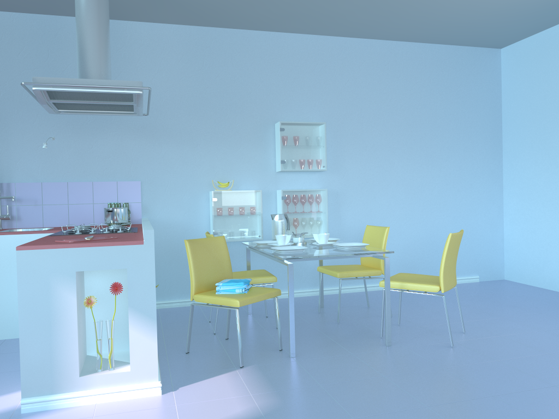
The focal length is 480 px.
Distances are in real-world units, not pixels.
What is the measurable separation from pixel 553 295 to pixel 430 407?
9.46 ft

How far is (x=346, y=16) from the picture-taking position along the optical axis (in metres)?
4.17

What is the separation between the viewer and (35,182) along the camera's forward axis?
3.98 m

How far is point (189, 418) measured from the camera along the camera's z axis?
208cm

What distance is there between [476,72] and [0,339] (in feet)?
16.4

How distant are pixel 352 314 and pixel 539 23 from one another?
3.20 metres

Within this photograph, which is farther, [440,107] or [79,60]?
[440,107]

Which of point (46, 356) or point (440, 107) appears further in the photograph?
point (440, 107)

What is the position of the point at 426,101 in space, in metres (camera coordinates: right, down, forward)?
(1.51, -1.11, 4.98)

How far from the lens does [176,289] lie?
430 cm

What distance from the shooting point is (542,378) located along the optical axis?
2.43m

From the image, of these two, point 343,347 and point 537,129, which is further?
point 537,129

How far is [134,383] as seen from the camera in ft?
7.60

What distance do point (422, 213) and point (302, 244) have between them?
191 centimetres

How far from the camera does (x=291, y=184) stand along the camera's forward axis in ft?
15.0

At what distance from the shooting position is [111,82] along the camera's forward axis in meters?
2.80

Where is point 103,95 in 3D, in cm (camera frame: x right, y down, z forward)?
(-106, -69, 293)

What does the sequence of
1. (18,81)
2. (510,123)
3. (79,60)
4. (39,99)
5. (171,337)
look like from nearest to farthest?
(39,99) → (79,60) → (171,337) → (18,81) → (510,123)

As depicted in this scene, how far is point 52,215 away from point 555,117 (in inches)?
180

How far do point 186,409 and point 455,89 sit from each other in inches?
168

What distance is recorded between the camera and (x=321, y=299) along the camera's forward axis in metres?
4.13

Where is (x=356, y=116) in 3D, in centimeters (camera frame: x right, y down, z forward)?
(75, -92, 476)

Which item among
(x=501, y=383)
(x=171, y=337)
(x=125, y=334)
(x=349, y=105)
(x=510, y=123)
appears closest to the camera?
(x=501, y=383)
